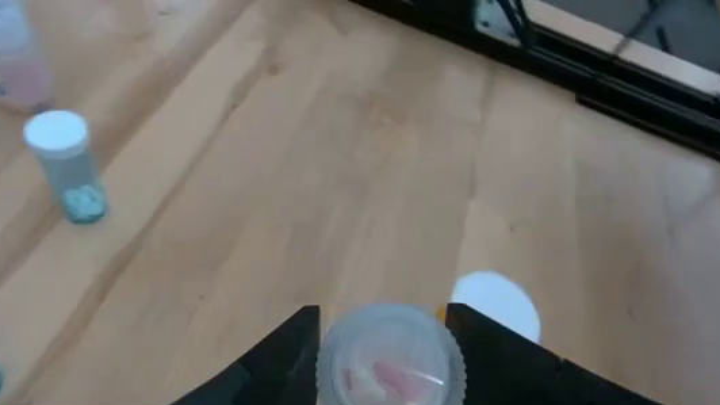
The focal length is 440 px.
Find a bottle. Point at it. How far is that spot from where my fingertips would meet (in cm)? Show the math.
Where the fingertips would meet: at (381, 320), depth ~ 10.9 cm
Bottle: at (56, 129), depth ~ 20.4 cm
Forward = object depth - fingertip depth = 20.4 - 10.9 = 9.5 cm
Right of the fingertips ~ -14.4 cm
Down from the fingertips ~ -7.3 cm
Distance = sqrt(forward**2 + right**2 + down**2) = sqrt(9.5**2 + (-14.4)**2 + (-7.3)**2) = 18.7 cm
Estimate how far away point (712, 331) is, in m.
0.319
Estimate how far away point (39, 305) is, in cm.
21.9
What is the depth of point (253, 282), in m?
0.254
